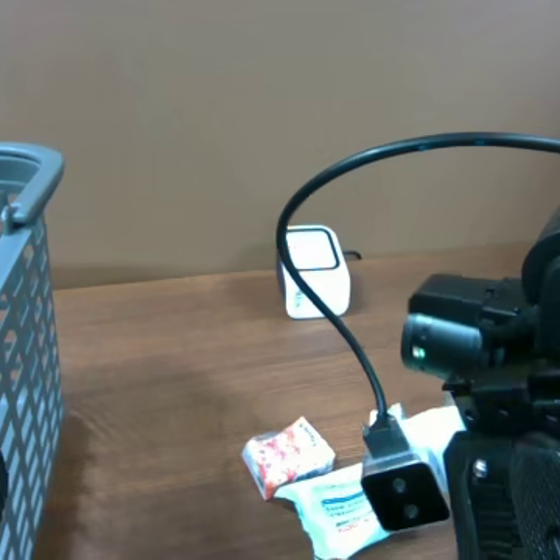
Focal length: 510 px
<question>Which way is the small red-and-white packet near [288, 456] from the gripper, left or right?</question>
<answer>right</answer>
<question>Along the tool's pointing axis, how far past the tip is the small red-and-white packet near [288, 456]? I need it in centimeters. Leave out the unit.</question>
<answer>26.8</answer>
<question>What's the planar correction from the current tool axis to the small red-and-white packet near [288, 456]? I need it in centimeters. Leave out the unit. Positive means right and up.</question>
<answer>(2.2, -27.0)</answer>
